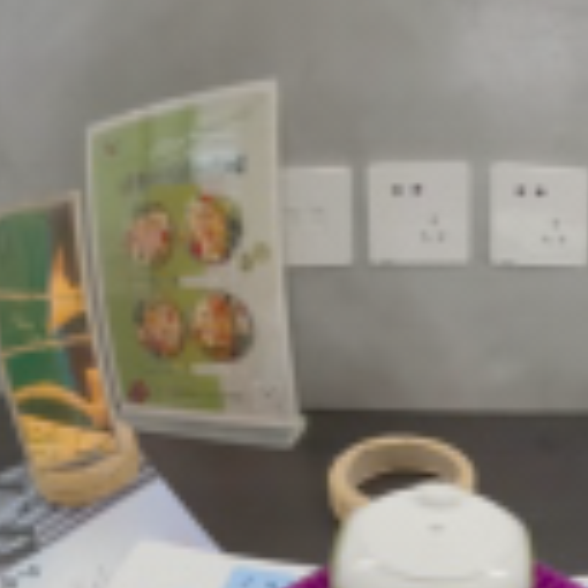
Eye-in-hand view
Q1. What is the true 3D distance from the surface at [423, 354] to the surface at [544, 458]?
A1. 5.7 inches

Q2. Need depth of the surface at [256, 429] from the camera.
A2. 17.4 inches

Q3. How far from the camera would you say the surface at [227, 429] is?
A3. 17.8 inches

Q4. For the log: distance between the surface at [227, 429] and the surface at [331, 429]?
A4. 3.8 inches

Q5. If you measured straight from the surface at [469, 158] to the surface at [354, 250] with a ruler, what would you get?
A5. 5.0 inches

Q6. What's the camera depth reading for the surface at [331, 429]?
A6. 17.5 inches

